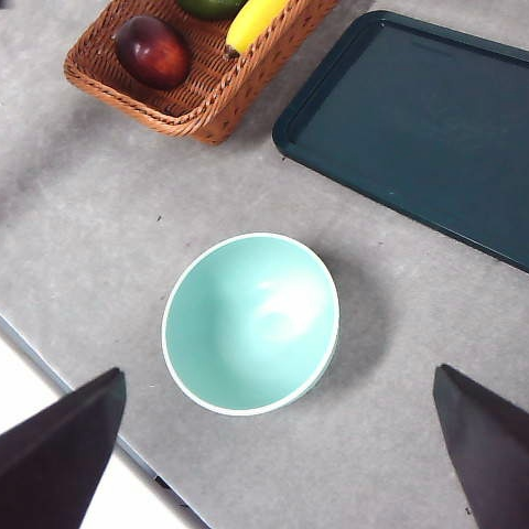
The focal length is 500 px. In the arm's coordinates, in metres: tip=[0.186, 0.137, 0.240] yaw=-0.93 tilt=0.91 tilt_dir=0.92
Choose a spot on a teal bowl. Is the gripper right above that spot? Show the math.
Teal bowl: pixel (250, 323)
Where the gripper would land: (397, 471)
Error right in the picture ≈ -0.097 m
Error up in the picture ≈ 0.105 m
Picture right, in the arm's axes = (cos(yaw), sin(yaw)) = (cos(-0.93), sin(-0.93)) = (0.598, -0.802)
Picture up, in the arm's axes = (-sin(yaw), cos(yaw)) = (0.802, 0.598)
Move = error right × picture right + error up × picture up = -0.097 × (0.598, -0.802) + 0.105 × (0.802, 0.598) = (0.026, 0.141) m
Goal = tip + move = (0.186, 0.137) + (0.026, 0.141) = (0.212, 0.278) m
Distance to move = √(0.026² + 0.141²) = 0.143 m
Lined up (within 0.02 m)? 0.143 ≥ 0.02, so no
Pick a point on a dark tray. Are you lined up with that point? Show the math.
Dark tray: pixel (446, 139)
Where the gripper would land: (397, 471)
Error right in the picture ≈ 0.064 m
Error up in the picture ≈ 0.233 m
Picture right, in the arm's axes = (cos(yaw), sin(yaw)) = (cos(-0.93), sin(-0.93)) = (0.598, -0.802)
Picture up, in the arm's axes = (-sin(yaw), cos(yaw)) = (0.802, 0.598)
Move = error right × picture right + error up × picture up = 0.064 × (0.598, -0.802) + 0.233 × (0.802, 0.598) = (0.225, 0.088) m
Goal = tip + move = (0.186, 0.137) + (0.225, 0.088) = (0.411, 0.225) m
Distance to move = √(0.225² + 0.088²) = 0.242 m
Lined up (within 0.02 m)? 0.242 ≥ 0.02, so no
